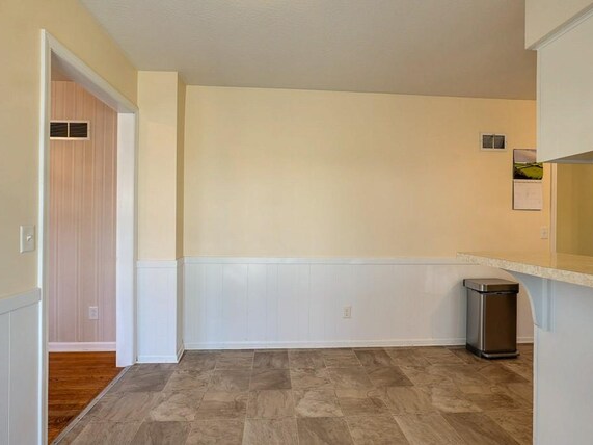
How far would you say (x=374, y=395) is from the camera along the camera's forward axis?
232 cm

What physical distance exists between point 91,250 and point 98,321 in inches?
27.6

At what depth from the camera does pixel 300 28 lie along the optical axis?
2.12 meters

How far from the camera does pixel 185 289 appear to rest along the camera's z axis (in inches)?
119

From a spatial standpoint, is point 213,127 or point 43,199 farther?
point 213,127

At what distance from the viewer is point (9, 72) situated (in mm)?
1356

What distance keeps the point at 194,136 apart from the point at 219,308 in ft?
5.51

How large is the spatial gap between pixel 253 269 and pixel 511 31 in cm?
271

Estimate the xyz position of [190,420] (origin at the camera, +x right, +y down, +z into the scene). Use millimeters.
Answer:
(-671, 1251, 1992)

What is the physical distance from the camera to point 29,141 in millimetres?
1477

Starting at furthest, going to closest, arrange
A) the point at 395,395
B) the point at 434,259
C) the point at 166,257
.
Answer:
1. the point at 434,259
2. the point at 166,257
3. the point at 395,395

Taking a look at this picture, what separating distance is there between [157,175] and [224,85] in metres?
1.08

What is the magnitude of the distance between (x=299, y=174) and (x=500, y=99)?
2228 mm

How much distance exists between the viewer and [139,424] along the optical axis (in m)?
1.94

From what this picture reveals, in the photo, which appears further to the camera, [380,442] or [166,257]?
[166,257]

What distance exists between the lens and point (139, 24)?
6.79ft

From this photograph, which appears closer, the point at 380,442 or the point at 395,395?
the point at 380,442

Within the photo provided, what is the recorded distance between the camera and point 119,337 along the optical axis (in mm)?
2676

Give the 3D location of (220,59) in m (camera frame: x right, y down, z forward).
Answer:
(-0.61, -1.31, 2.54)

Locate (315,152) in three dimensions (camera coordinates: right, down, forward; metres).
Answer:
(0.18, -0.70, 3.16)

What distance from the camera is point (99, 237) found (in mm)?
3033

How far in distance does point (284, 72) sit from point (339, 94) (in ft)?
2.23

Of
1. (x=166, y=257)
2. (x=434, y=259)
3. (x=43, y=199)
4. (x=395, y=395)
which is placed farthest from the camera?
(x=434, y=259)
